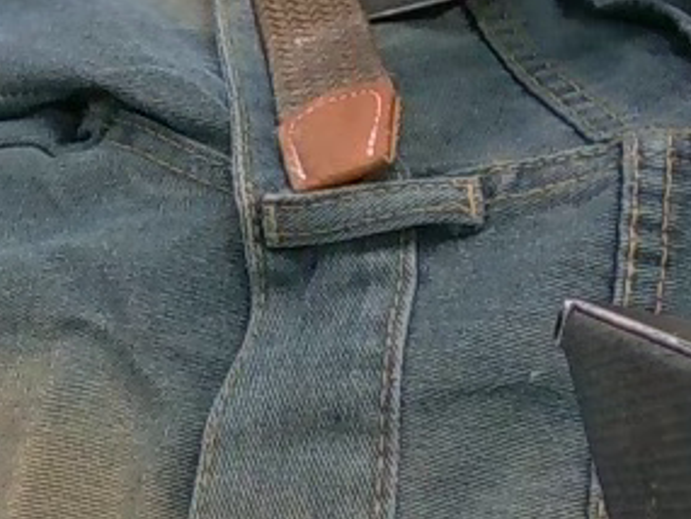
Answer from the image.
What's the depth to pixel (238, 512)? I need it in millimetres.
Depth: 208 millimetres.

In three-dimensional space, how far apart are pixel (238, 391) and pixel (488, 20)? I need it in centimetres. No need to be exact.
Roughly 14 centimetres.

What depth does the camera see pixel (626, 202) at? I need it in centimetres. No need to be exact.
Pixel (626, 202) sits about 25 centimetres away.

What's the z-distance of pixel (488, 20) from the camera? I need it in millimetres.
The camera is 293 millimetres from pixel (488, 20).

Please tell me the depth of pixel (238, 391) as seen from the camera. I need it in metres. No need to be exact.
0.23 metres from the camera.

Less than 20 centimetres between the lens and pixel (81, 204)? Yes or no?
No

